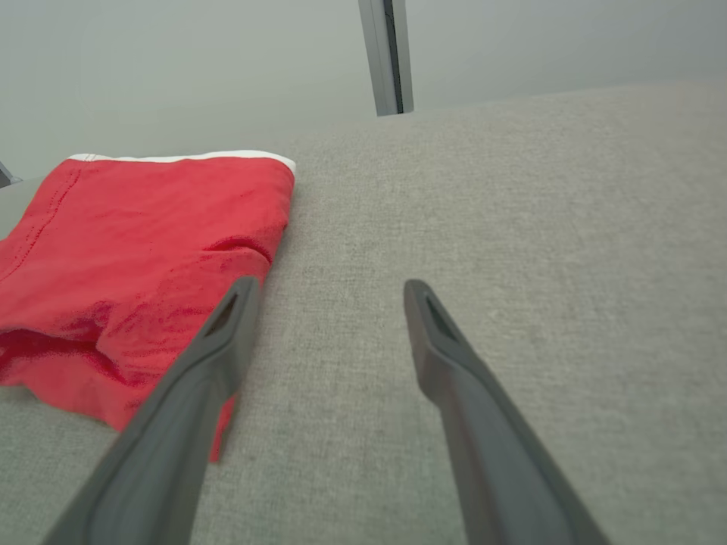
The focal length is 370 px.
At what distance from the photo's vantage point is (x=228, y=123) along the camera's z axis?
2.266 ft

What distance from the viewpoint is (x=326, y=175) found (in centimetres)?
27.4

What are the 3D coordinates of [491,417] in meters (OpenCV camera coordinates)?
(0.024, 0.027, 0.070)

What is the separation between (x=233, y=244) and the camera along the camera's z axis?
181 millimetres

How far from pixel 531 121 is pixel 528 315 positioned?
19.5cm

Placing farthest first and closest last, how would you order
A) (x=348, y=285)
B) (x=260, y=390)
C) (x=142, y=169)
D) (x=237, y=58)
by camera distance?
(x=237, y=58)
(x=142, y=169)
(x=348, y=285)
(x=260, y=390)

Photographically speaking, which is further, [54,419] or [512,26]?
[512,26]

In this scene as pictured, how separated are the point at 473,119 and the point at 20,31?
0.86 metres

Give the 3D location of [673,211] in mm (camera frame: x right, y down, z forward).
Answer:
(152, -30, 187)

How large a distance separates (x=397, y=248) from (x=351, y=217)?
0.04 metres

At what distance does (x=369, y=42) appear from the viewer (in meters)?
0.57

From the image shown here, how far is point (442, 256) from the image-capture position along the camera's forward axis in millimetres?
190

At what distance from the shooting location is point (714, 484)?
0.11 meters

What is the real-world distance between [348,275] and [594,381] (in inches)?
4.39

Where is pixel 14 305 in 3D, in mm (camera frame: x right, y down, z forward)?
(-149, 14, 143)

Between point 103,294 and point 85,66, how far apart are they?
2.534 feet

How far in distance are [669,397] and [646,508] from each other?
3.9 centimetres

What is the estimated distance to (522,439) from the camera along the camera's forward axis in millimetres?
66

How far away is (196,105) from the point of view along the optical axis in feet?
2.21

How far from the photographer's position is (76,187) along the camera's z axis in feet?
0.72

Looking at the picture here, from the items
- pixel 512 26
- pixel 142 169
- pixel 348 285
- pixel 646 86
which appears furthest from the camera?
pixel 512 26

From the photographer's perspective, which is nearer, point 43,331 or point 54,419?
point 43,331

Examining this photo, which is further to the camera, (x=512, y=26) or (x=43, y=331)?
(x=512, y=26)
